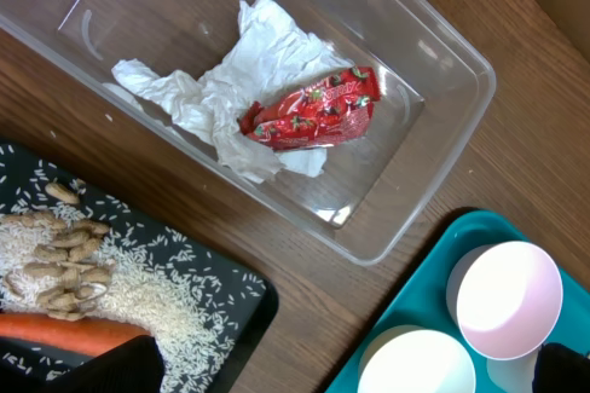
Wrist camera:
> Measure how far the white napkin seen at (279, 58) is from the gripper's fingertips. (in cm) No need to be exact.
29 centimetres
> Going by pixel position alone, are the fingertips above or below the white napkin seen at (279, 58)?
below
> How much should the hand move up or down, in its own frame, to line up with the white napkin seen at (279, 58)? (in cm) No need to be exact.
5 centimetres up
